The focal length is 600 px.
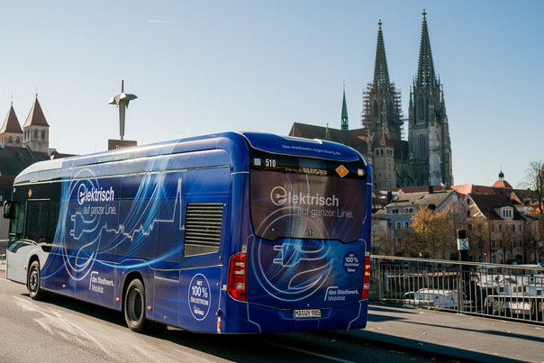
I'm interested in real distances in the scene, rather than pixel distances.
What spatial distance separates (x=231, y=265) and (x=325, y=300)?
171 centimetres

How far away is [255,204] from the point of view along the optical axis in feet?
28.2

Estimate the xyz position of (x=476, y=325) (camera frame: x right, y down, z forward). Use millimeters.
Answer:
(4096, 2893, 11942)

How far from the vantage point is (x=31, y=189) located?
16.3 meters

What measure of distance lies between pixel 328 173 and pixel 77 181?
6807 mm

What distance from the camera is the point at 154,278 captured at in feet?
33.5

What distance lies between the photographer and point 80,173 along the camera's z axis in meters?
13.6

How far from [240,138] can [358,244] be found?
8.57 ft

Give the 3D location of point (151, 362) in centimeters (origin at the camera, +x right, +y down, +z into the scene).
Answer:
(-166, 251, 831)

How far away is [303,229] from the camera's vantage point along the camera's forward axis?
9020 millimetres

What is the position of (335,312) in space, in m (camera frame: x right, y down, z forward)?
(0.98, 2.02, 9.25)

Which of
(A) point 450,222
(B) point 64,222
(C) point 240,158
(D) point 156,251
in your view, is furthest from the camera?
(A) point 450,222

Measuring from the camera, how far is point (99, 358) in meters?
8.43

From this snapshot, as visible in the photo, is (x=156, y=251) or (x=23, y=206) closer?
(x=156, y=251)

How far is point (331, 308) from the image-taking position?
923 centimetres

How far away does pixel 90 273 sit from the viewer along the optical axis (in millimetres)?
12567

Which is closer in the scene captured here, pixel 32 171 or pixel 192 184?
pixel 192 184

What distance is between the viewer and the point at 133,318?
430 inches

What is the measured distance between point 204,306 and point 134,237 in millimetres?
2722

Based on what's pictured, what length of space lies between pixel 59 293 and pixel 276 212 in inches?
291

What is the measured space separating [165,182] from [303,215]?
2654 mm

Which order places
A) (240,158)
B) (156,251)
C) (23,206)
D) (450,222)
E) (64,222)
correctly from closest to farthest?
(240,158) < (156,251) < (64,222) < (23,206) < (450,222)

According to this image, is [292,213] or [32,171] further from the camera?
[32,171]
